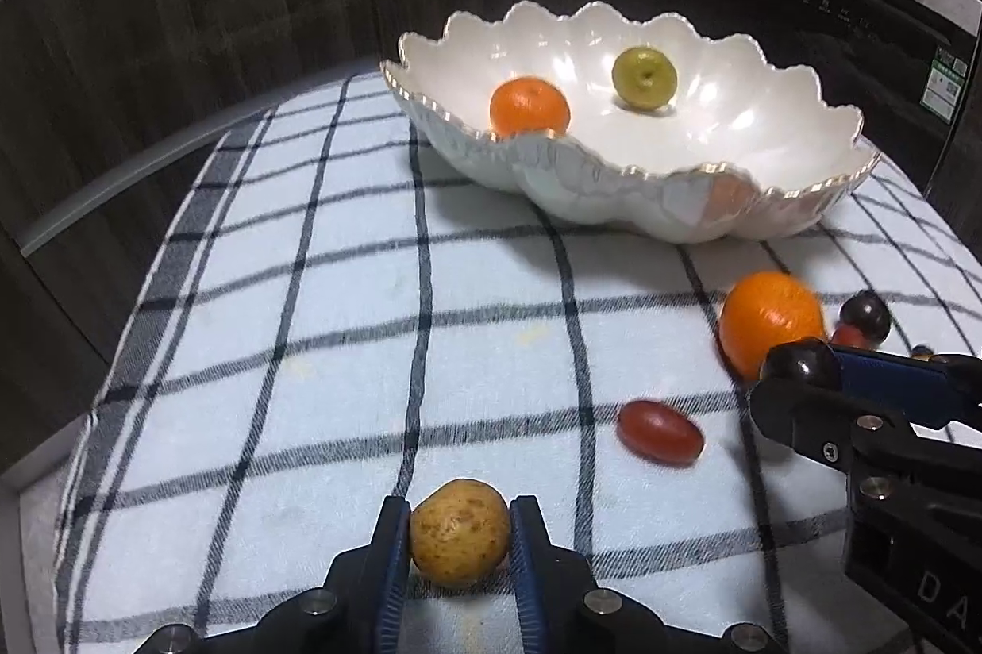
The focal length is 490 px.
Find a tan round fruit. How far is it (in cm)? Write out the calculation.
Location: (462, 521)
Opposite edges: (460, 478), (460, 586)
Size in the image = 586 - 478 = 108 px
True size: about 2.5 cm
Depth = focal length * true size / size in the image = 490 * 2.5 / 108 = 11.3 cm
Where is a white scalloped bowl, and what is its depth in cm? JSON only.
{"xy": [749, 152], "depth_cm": 25.4}
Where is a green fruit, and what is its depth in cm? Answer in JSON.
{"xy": [643, 74], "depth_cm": 26.3}
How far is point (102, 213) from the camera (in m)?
0.499
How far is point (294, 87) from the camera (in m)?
0.546
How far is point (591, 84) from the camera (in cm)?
30.6
